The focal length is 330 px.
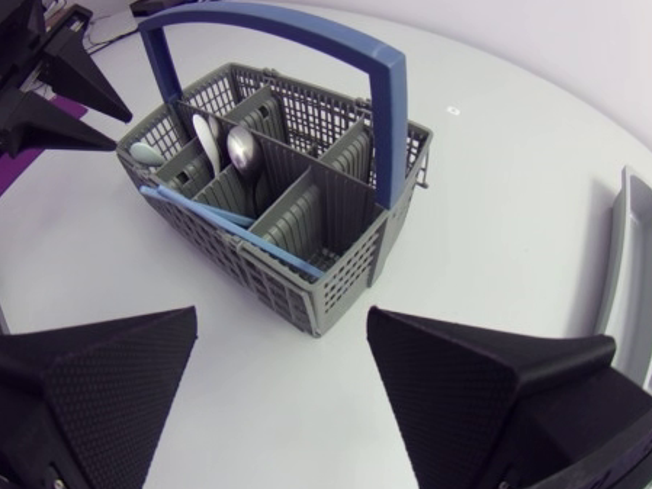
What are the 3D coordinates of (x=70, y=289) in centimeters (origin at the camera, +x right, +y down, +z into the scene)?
(-28.8, 5.6, 29.2)

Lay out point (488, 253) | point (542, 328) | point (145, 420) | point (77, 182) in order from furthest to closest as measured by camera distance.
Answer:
point (77, 182) → point (488, 253) → point (542, 328) → point (145, 420)

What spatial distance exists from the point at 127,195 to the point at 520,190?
0.485 meters

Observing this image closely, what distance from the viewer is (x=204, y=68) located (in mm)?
514

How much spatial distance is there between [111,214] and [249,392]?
27.7 centimetres

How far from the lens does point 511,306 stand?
0.898ft

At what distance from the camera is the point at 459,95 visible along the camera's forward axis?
44.0 cm

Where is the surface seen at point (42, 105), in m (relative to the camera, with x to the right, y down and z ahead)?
(-0.170, -0.085, 0.132)

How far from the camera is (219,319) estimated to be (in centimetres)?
27.8

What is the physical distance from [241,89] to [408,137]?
0.184 m

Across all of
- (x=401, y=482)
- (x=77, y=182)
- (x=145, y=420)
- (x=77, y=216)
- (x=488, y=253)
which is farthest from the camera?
(x=77, y=182)

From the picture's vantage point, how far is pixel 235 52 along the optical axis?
53.7 centimetres

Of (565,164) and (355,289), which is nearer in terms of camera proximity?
(355,289)

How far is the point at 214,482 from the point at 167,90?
0.337 metres

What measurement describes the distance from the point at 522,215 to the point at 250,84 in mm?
324

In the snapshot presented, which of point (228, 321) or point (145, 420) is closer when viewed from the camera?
point (145, 420)

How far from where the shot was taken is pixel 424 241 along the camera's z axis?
313 millimetres

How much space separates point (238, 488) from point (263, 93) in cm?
34.3

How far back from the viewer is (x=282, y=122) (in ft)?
1.024

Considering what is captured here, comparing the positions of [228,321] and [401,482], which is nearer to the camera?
[401,482]

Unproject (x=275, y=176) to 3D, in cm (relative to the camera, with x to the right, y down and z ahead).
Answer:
(-3.9, -5.3, 25.0)

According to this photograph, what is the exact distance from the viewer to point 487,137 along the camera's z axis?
390mm

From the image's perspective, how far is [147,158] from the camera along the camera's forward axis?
8.73 inches
